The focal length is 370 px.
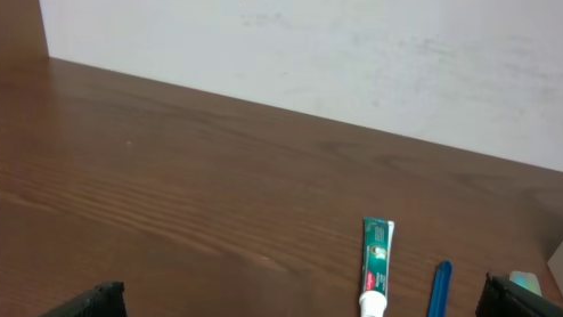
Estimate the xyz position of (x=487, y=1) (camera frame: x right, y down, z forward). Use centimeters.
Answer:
(27.9, -21.2, 49.2)

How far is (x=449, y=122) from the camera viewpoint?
1.903 feet

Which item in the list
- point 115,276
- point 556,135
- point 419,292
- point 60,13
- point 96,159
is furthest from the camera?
point 60,13

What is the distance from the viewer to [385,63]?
1.836 feet

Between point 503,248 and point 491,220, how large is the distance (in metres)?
0.049

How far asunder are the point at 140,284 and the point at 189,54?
17.01 inches

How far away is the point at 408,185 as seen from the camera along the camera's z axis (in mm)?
475

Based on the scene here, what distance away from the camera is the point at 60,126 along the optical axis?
487 mm

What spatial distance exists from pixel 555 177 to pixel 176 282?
57.6 centimetres

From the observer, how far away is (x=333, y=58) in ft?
1.887

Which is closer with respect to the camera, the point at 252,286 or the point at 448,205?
the point at 252,286

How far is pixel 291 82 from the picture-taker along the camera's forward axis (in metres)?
0.609

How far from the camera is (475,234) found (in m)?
0.405

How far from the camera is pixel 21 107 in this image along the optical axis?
51.4cm

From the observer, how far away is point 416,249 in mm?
372

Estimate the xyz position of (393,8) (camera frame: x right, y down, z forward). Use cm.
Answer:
(16.0, -21.3, 52.3)

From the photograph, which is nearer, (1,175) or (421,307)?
(421,307)

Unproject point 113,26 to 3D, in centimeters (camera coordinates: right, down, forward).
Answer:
(-28.2, -22.1, 63.6)

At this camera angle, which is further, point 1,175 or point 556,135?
point 556,135

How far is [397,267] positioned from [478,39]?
363mm

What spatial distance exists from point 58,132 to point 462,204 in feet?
1.683

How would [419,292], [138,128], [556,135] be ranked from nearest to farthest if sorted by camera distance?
[419,292] → [138,128] → [556,135]

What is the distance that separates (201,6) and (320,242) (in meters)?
0.422
